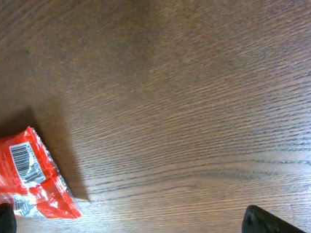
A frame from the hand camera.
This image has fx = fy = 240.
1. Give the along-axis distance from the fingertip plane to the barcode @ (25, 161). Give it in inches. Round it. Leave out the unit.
5
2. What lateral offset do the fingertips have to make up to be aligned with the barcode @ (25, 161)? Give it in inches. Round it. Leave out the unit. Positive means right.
-4
